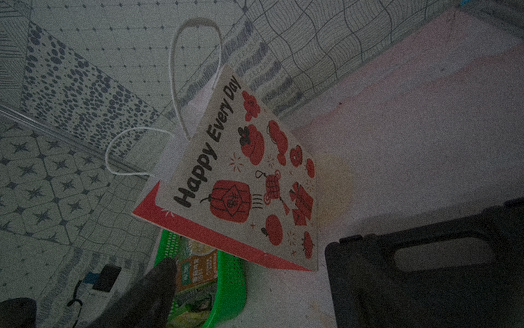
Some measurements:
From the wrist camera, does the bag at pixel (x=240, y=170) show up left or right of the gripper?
left
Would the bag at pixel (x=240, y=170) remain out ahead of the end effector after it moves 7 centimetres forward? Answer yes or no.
yes
